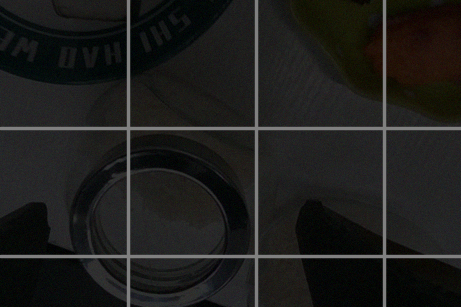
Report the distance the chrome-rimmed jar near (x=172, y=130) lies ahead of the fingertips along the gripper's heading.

1.3 inches

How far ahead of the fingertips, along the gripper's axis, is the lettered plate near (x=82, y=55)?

4.2 inches

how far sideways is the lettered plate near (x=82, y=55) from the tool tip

Left: 1.9 inches

